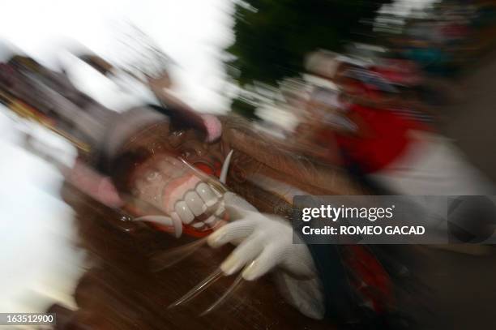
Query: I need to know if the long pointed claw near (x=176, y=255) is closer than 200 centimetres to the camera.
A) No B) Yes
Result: B
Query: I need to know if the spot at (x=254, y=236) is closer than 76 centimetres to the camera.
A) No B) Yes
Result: A
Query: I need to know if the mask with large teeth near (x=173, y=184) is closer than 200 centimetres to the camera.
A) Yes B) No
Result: A
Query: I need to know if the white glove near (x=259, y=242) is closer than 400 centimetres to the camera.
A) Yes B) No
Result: A
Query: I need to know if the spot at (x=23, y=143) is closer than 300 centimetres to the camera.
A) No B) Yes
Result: B
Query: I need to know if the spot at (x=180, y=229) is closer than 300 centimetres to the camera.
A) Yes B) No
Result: A
